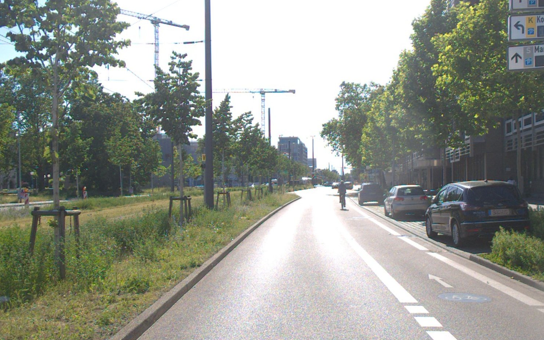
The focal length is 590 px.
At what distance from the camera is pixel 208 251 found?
12.8 m

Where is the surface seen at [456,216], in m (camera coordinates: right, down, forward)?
(5.00, 1.20, 15.75)

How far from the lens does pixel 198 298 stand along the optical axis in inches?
319

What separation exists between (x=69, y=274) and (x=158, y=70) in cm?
1110

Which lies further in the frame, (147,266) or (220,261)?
(220,261)

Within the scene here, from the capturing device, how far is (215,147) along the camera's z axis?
30.5m

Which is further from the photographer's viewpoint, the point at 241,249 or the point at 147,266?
the point at 241,249

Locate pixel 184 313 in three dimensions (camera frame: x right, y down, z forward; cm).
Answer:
(-105, 164, 713)

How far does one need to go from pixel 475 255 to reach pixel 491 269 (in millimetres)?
1688

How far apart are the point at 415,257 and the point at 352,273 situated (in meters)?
3.01

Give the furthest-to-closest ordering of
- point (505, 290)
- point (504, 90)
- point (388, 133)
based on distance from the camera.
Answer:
point (388, 133)
point (504, 90)
point (505, 290)

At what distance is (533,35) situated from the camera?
1165 cm

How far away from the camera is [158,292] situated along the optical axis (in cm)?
801

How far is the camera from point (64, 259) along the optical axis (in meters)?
8.95

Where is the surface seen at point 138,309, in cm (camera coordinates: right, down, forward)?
(-157, 156, 700)

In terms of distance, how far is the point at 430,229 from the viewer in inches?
723

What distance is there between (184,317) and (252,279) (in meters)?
2.99

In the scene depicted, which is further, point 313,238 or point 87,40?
point 313,238

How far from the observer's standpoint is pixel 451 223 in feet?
52.8

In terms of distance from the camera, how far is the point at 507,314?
7.11 m

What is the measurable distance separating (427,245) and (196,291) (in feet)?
29.6

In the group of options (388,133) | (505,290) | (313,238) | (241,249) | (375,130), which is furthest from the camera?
(375,130)

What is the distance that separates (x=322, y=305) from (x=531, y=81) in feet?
45.3
